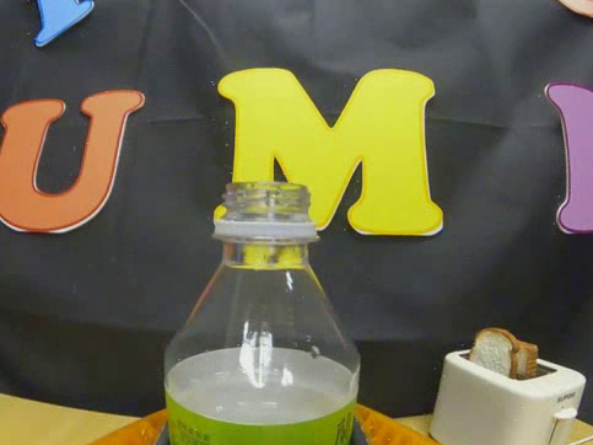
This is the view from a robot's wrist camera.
Camera-to-point x=345, y=285 range?
Answer: About 0.513 m
If I'm looking through this camera, how far away is point x=432, y=360?
Answer: About 0.513 m
What depth does the camera see point x=130, y=214 at?
Answer: About 0.527 m
